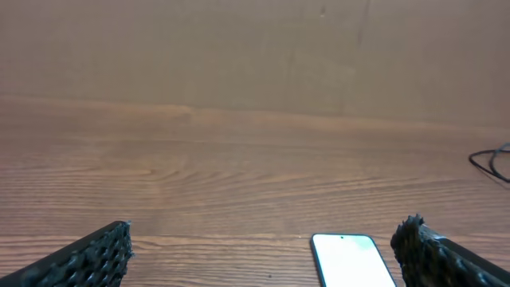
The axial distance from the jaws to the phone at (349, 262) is 12.4 cm.
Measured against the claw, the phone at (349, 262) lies right.
